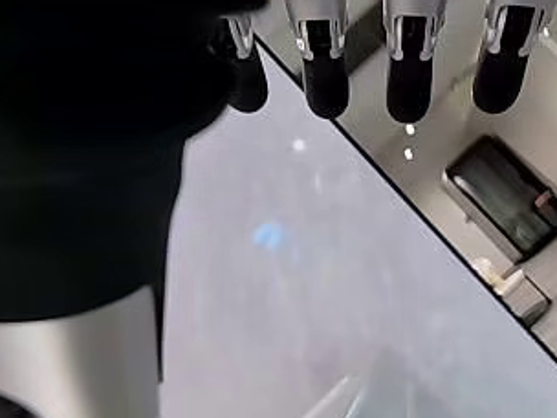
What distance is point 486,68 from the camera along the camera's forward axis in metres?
0.157

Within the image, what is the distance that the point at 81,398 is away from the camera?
0.068 metres

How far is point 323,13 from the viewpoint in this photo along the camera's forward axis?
193 millimetres

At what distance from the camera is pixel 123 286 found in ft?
0.220

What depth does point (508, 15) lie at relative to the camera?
14.5 cm

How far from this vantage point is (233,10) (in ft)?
0.244

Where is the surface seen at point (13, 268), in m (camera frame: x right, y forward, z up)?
(-0.026, 0.060, -0.006)

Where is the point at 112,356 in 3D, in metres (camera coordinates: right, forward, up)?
(-0.019, 0.068, -0.017)

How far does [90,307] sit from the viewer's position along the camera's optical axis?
0.210 ft

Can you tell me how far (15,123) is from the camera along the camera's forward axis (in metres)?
0.054

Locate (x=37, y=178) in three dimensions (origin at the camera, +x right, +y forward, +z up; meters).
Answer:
(-0.022, 0.057, 0.002)

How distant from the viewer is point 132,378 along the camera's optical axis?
7.3 centimetres
